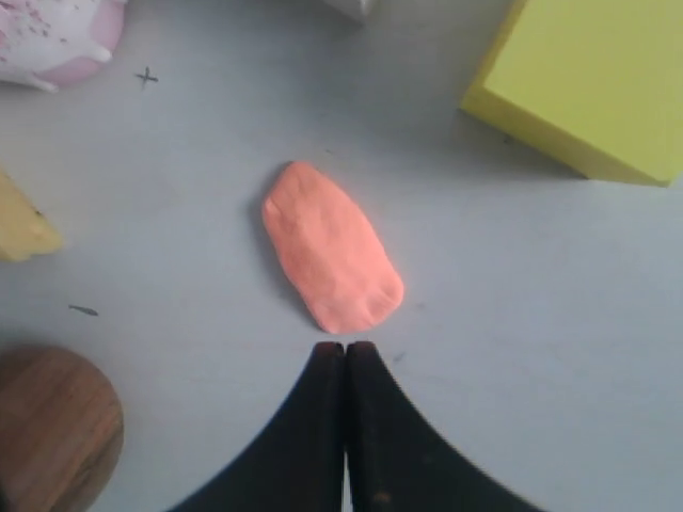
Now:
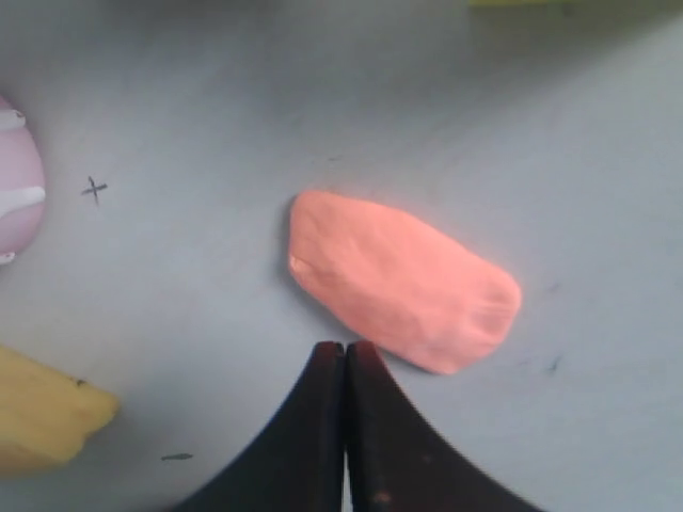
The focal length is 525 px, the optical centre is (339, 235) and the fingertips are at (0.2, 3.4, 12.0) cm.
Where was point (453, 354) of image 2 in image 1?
[342, 319]
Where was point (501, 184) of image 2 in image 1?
[424, 222]
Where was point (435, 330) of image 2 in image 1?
[341, 295]
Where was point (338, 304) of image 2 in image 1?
[285, 248]
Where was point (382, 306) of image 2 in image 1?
[315, 262]
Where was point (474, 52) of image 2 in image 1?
[447, 137]
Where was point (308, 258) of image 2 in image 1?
[282, 207]
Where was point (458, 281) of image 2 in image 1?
[371, 269]
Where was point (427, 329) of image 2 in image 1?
[337, 291]
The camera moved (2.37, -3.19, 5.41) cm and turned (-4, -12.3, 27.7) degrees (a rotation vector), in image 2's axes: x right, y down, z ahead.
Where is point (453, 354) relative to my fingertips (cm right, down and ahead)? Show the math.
Same point in image 1: (342, 319)
Lens distortion: small
Corrected for the turn = (342, 319) rotated by (4, 12.3, -27.7) degrees = (483, 247)
Disparity in y = 247 - 354 = -107 px
Pixels from centre = 247 - 235 = 12 px
Depth = (focal length · move down - pixels from centre · move ahead) / disparity = (525 · (-3.19) - 12 · 5.41) / (-107) = (-1674.75 - 64.92) / (-107) = -1739.67 / (-107) = 16.3 cm
Right of the camera = (x - centre x) · depth / focal length = (453 - 339) · 16.3 / 525 = 3.5 cm
Down from the camera = (y - centre y) · depth / focal length = (354 - 235) · 16.3 / 525 = 3.7 cm
Offset = (right, down, depth) - fingertips = (3.5, 3.7, 16.3) - (0.2, 3.4, 12.0) = (3.3, 0.3, 4.3) cm
Between the fingers? no
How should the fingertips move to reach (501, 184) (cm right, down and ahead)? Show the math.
Same point in image 1: (424, 222)
Lens distortion: small
Corrected for the turn = (424, 222) rotated by (4, 12.3, -27.7) degrees = (516, 116)
Disparity in y = 116 - 184 = -68 px
Pixels from centre = 116 - 235 = -119 px
Depth = (focal length · move down - pixels from centre · move ahead) / disparity = (525 · (-3.19) - (-119) · 5.41) / (-68) = (-1674.75 - (-643.79)) / (-68) = -1030.96 / (-68) = 15.2 cm
Right of the camera = (x - centre x) · depth / focal length = (501 - 339) · 15.2 / 525 = 4.7 cm
Down from the camera = (y - centre y) · depth / focal length = (184 - 235) · 15.2 / 525 = -1.5 cm
Offset = (right, down, depth) - fingertips = (4.7, -1.5, 15.2) - (0.2, 3.4, 12.0) = (4.5, -4.9, 3.2) cm
Between the fingers? no
